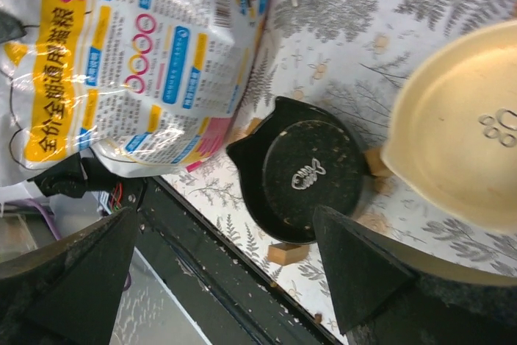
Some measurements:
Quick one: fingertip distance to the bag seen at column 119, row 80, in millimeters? 191 mm.
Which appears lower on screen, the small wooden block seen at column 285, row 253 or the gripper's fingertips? The small wooden block seen at column 285, row 253.
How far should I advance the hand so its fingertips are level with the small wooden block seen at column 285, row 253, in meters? 0.05 m.
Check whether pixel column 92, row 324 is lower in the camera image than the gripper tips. Yes.
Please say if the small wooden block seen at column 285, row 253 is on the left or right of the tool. Right.
